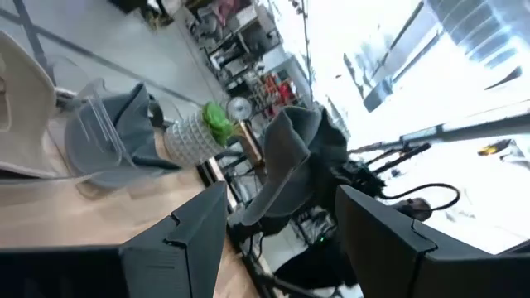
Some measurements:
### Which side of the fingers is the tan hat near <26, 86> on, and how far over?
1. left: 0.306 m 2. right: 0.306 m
1

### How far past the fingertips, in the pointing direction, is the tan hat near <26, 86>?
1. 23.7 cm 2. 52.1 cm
1

